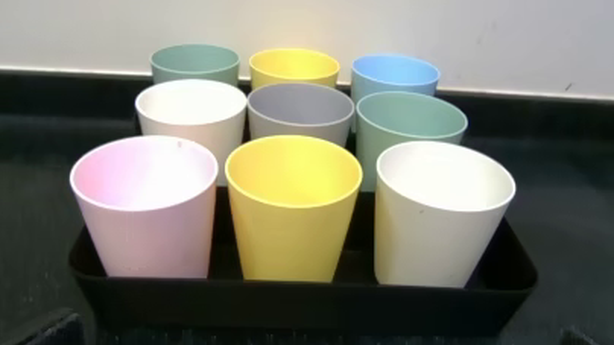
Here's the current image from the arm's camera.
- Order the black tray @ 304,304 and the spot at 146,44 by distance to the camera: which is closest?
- I'd say the black tray @ 304,304.
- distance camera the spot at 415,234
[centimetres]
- It's roughly 27.5 cm from the lens.
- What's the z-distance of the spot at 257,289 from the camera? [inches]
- It's about 10.5 in away.
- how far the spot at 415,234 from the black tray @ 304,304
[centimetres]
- Somewhere around 7.4 cm.
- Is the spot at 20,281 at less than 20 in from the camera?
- Yes.
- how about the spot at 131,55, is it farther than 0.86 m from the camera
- No.
